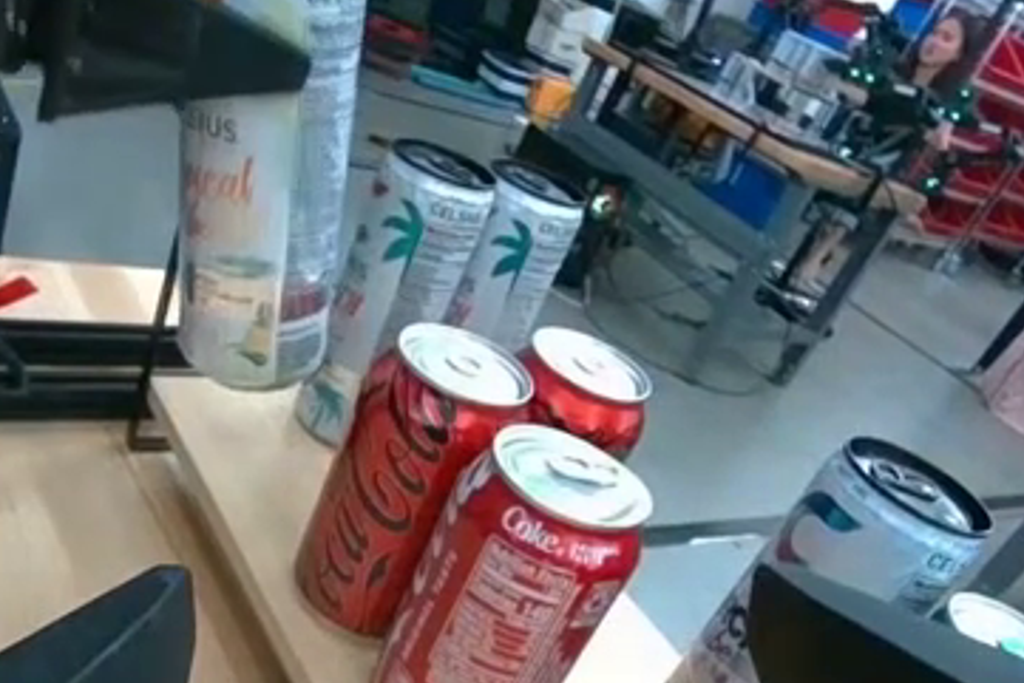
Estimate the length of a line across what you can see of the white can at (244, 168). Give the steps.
Physical size ≈ 5.4 cm
Edge pixels: (184, 167), (345, 171)
Size in the image = √((345 − 184)² + (171 − 167)²) = 161 px
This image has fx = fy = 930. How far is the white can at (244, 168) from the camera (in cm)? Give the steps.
Distance from the camera = focal length × physical size ÷ size in the image = 930 × 5.4 ÷ 161 = 31.2 cm
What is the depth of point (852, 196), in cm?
292.8
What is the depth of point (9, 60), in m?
0.224
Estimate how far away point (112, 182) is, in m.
2.878
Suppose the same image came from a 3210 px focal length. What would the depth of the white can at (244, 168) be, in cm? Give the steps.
Distance from the camera = focal length × physical size ÷ size in the image = 3210 × 5.4 ÷ 161 = 107.7 cm
